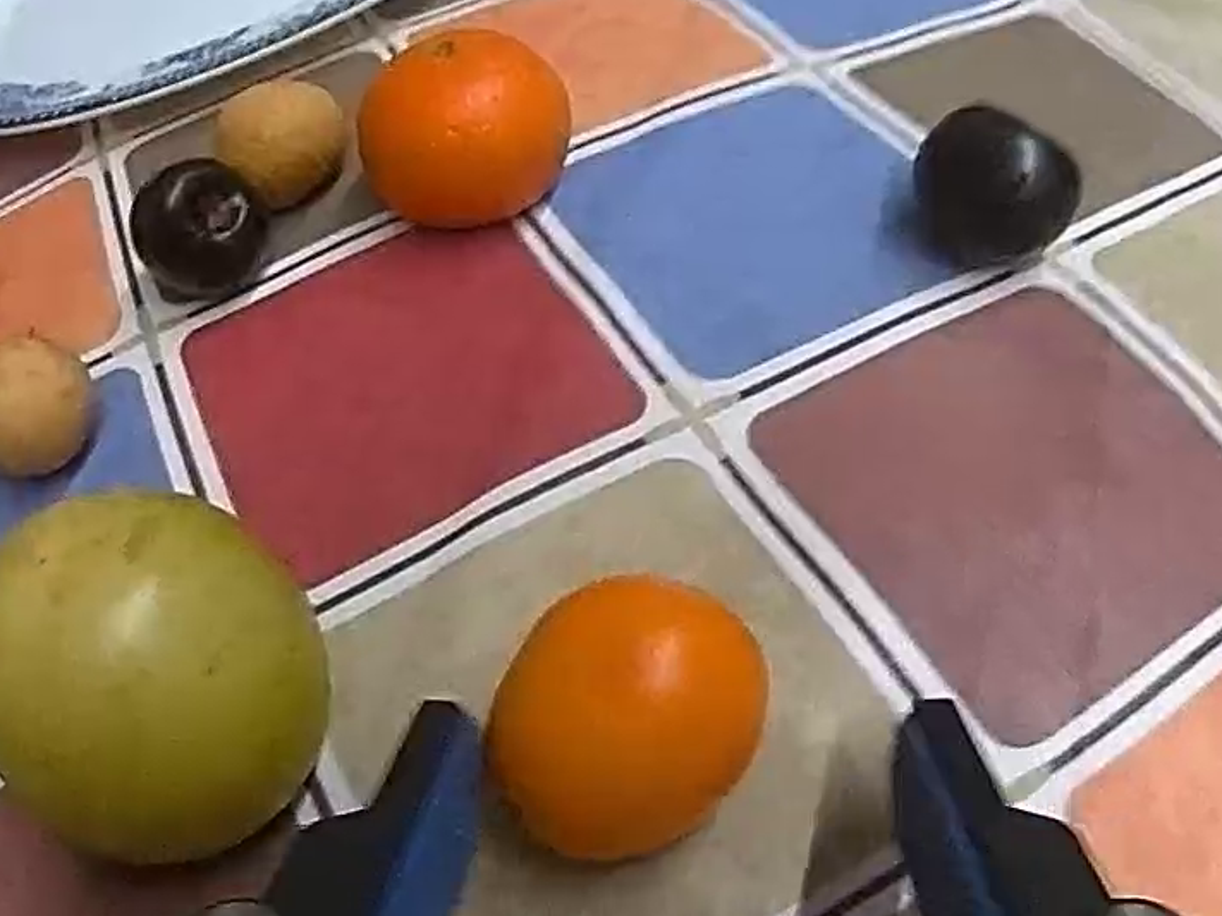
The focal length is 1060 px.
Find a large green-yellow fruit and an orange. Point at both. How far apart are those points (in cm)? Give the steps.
Large green-yellow fruit: pixel (140, 652), depth ≈ 10.3 cm
Orange: pixel (628, 714), depth ≈ 11.2 cm
Offset across the image ≈ 5.4 cm
Depth offset = 11.2 - 10.3 = 0.9 cm
Distance = sqrt(offset across the image^2 + depth offset^2) = sqrt(5.4^2 + 0.9^2) = 5.5 cm
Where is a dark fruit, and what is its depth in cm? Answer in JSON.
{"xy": [999, 186], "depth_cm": 17.2}
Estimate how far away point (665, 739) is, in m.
0.112
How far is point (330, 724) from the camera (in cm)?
13.8
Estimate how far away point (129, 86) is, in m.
0.219
